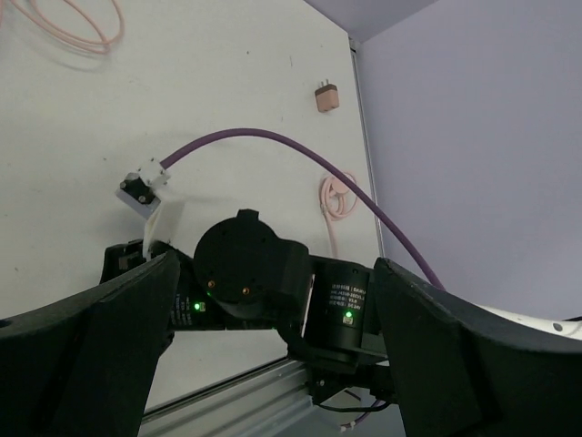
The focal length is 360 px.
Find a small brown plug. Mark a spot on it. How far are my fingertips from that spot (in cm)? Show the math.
Where the fingertips would meet: at (275, 263), depth: about 14.9 cm
Small brown plug: at (326, 96), depth: about 71.6 cm
Ahead = object depth - fingertip depth = 71.6 - 14.9 = 56.7 cm
Right of the fingertips: about 7.9 cm
Down from the fingertips: about -26.9 cm
Total distance = sqrt(ahead^2 + right^2 + down^2) = sqrt(56.7^2 + 7.9^2 + (-26.9)^2) = 63.3 cm
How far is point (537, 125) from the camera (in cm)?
68.4
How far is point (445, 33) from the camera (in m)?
0.804
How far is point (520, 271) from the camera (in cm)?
70.4
